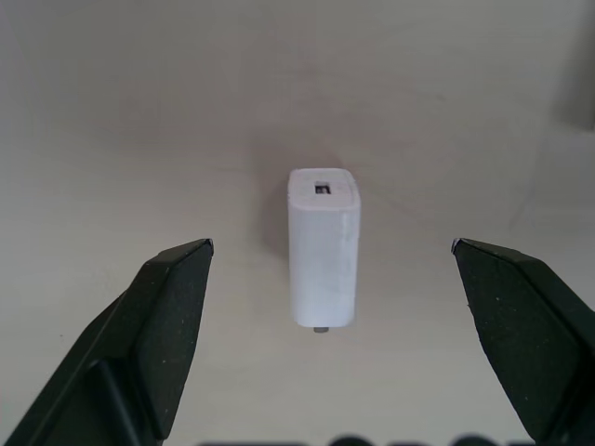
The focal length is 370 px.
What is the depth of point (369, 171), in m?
0.142
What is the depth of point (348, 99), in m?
0.129
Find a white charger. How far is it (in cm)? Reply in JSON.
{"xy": [323, 245], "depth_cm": 11.7}
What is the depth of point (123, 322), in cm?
6.3
